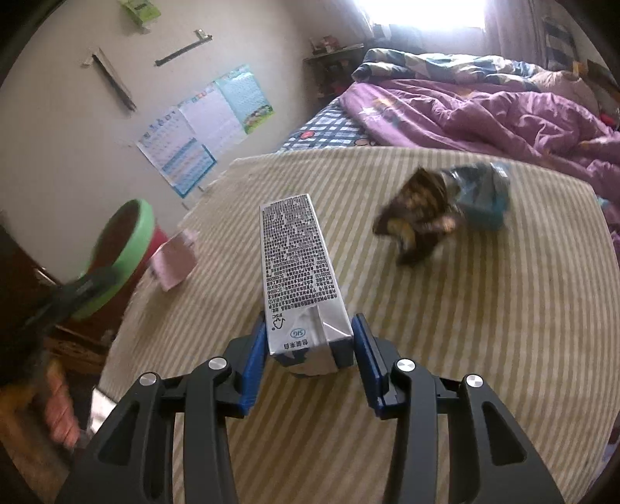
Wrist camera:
Is the spot at pixel (x=267, y=282) nearer the camera than the spot at pixel (x=205, y=167), or is it the reverse?
The spot at pixel (x=267, y=282).

Depth of the carton from the viewer? (Use 'unknown' if it's out of view.)
0.115 m.

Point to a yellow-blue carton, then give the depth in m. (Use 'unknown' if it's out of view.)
unknown

